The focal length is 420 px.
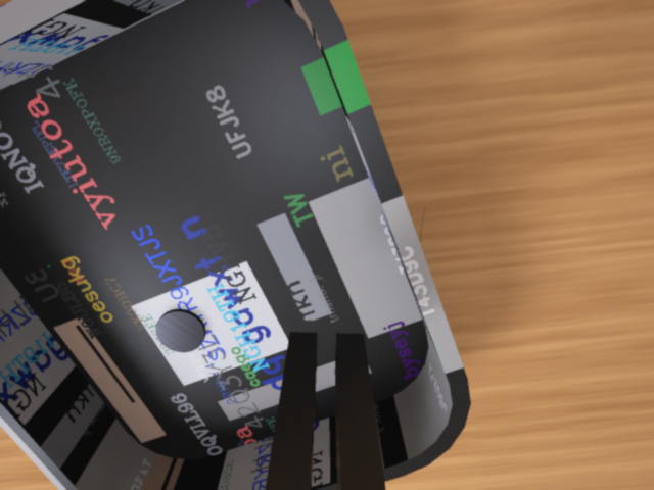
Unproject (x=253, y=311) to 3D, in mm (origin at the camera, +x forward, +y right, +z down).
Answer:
(154, -27, 25)

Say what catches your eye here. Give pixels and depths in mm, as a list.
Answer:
- coin (181, 330): 154 mm
- tray (211, 225): 141 mm

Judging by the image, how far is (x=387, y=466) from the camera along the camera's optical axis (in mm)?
142

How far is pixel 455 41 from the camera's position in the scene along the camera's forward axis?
0.408ft

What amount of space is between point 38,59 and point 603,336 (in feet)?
0.69

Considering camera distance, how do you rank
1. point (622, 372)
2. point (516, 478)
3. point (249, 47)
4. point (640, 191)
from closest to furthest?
point (249, 47), point (640, 191), point (622, 372), point (516, 478)

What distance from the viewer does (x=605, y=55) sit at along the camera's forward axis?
126mm

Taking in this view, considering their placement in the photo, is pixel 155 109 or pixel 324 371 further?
pixel 324 371

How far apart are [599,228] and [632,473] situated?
0.13m

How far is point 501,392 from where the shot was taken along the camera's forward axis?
0.17 meters

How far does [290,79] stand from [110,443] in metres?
0.15

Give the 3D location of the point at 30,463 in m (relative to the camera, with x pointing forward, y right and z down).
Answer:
(0.185, -0.131, 0.097)

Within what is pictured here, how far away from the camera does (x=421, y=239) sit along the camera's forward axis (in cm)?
14.7

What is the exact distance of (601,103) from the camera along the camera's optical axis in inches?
5.17

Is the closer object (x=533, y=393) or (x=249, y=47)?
(x=249, y=47)

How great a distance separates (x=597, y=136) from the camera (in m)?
0.14

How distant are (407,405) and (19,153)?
159mm

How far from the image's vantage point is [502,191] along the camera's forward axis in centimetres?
14.1
